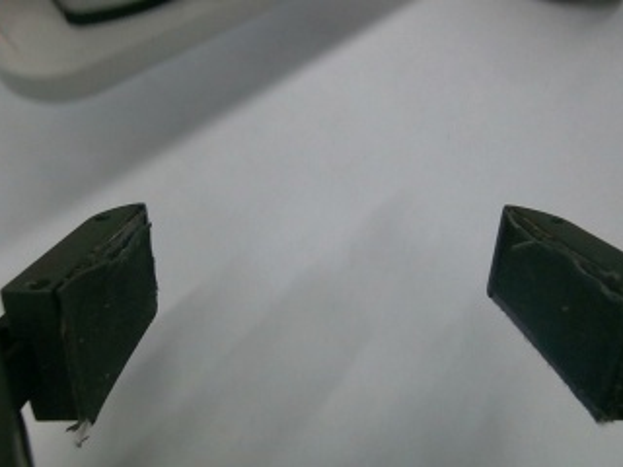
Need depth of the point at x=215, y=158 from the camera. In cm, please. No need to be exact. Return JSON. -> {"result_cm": 15}
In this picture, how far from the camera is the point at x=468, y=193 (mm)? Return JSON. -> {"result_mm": 160}
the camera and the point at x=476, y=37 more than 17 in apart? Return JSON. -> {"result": false}
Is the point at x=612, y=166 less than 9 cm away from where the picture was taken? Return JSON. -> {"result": false}
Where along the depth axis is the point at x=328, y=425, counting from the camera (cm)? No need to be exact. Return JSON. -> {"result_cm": 12}
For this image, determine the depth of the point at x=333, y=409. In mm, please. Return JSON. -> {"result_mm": 117}
